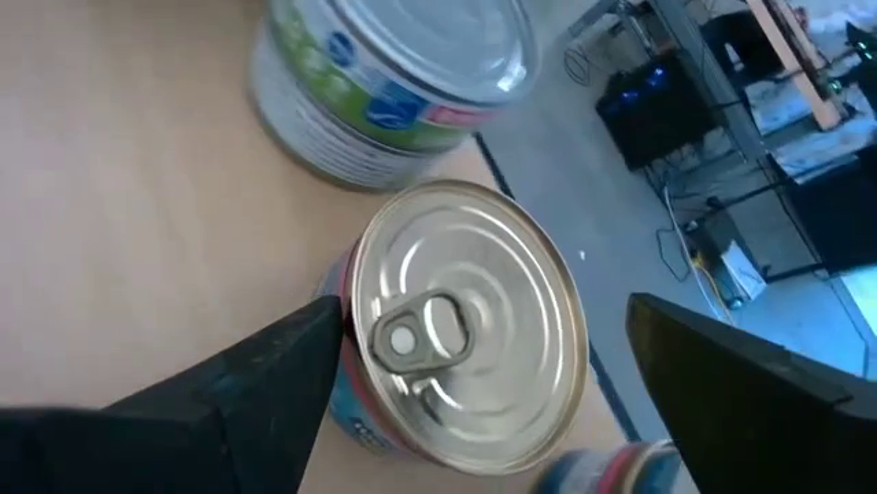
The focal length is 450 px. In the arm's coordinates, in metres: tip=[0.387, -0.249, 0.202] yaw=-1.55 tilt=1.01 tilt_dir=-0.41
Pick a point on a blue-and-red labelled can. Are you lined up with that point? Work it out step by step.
Blue-and-red labelled can: at (458, 390)
Going straight down, the gripper lands at: (368, 375)
Error right in the image: about 0.003 m
Error up in the image: about -0.013 m
Image right, in the arm's axes = (cos(yaw), sin(yaw)) = (cos(-1.55), sin(-1.55)) = (0.021, -1.000)
Image up, in the arm's axes = (-sin(yaw), cos(yaw)) = (1.000, 0.021)
Move = error right * image right + error up * image up = 0.003 * (0.021, -1.000) + (-0.013) * (1.000, 0.021) = (-0.013, -0.003) m
Goal = tip + move = (0.387, -0.249) + (-0.013, -0.003) = (0.374, -0.252) m
Length of the move = sqrt((-0.013)^2 + (-0.003)^2) = 0.013 m
Lined up (within 0.02 m)? 0.013 < 0.02, so yes
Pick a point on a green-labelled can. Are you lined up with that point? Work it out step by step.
Green-labelled can: at (413, 66)
Going straight down, the gripper lands at: (368, 375)
Error right in the image: about -0.028 m (measured parallel to the ground, though from here the point appears right of the landing spot)
Error up in the image: about 0.065 m
Image right, in the arm's axes = (cos(yaw), sin(yaw)) = (cos(-1.55), sin(-1.55)) = (0.021, -1.000)
Image up, in the arm's axes = (-sin(yaw), cos(yaw)) = (1.000, 0.021)
Move = error right * image right + error up * image up = -0.028 * (0.021, -1.000) + 0.065 * (1.000, 0.021) = (0.064, 0.029) m
Goal = tip + move = (0.387, -0.249) + (0.064, 0.029) = (0.451, -0.220) m
Length of the move = sqrt(0.064^2 + 0.029^2) = 0.070 m
Lined up (within 0.02 m)? 0.070 >= 0.02, so no
